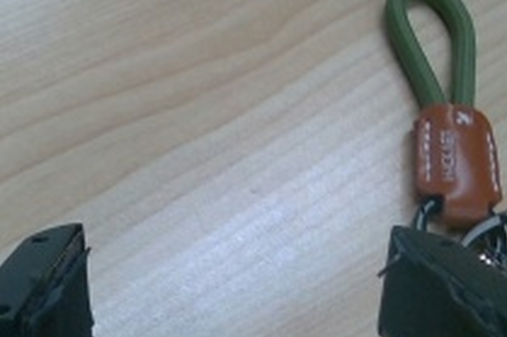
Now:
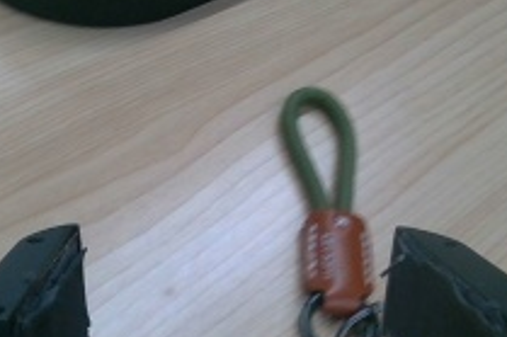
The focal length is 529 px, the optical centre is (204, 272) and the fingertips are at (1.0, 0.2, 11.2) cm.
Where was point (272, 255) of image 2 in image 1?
[380, 155]
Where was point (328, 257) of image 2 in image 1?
[447, 158]
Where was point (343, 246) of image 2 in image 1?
[465, 146]
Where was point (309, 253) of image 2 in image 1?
[423, 154]
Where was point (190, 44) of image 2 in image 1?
out of view
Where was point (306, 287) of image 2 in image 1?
[419, 192]
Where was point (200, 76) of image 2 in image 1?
out of view
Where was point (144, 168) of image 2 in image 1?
[225, 56]
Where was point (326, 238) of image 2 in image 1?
[444, 137]
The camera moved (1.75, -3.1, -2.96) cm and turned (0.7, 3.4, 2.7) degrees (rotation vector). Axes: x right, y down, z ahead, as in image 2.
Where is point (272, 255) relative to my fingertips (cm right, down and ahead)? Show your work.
Match in image 1: (380, 155)
Lens distortion: small
With the camera's turn undone = (380, 155) rotated by (-0.7, -3.4, -2.7) degrees = (340, 156)
Disparity in y = 156 - 255 = -99 px
Pixels from centre = 156 - 272 = -116 px
Depth = (focal length × move down - pixels from centre × move ahead) / disparity = (529 × (-3.1) - (-116) × (-2.96)) / (-99) = (-1639.9 - 343.36) / (-99) = -1983.26 / (-99) = 20.0 cm
Right of the camera = (x - centre x) × depth / focal length = (272 - 204) × 20.0 / 529 = 2.6 cm
Down from the camera = (y - centre y) × depth / focal length = (255 - 272) × 20.0 / 529 = -0.6 cm
Offset = (right, down, depth) - fingertips = (2.6, -0.6, 20.0) - (1.0, 0.2, 11.2) = (1.6, -0.8, 8.8) cm
Between the fingers? no
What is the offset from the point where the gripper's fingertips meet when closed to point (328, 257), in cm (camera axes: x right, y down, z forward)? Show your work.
Match in image 1: (447, 158)
Lens distortion: small
With the camera's turn undone = (447, 158) rotated by (-0.7, -3.4, -2.7) degrees = (404, 157)
Disparity in y = 157 - 257 = -100 px
Pixels from centre = 157 - 272 = -115 px
Depth = (focal length × move down - pixels from centre × move ahead) / disparity = (529 × (-3.1) - (-115) × (-2.96)) / (-100) = (-1639.9 - 340.4) / (-100) = -1980.3 / (-100) = 19.8 cm
Right of the camera = (x - centre x) × depth / focal length = (328 - 204) × 19.8 / 529 = 4.6 cm
Down from the camera = (y - centre y) × depth / focal length = (257 - 272) × 19.8 / 529 = -0.6 cm
Offset = (right, down, depth) - fingertips = (4.6, -0.6, 19.8) - (1.0, 0.2, 11.2) = (3.6, -0.8, 8.6) cm
Between the fingers? no
